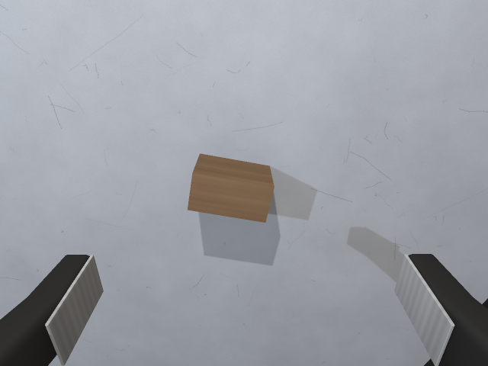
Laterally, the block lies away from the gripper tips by 1.0 cm to the left.
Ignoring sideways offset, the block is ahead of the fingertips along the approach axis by 10.5 cm.
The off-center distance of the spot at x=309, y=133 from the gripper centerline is 4.5 cm to the right.
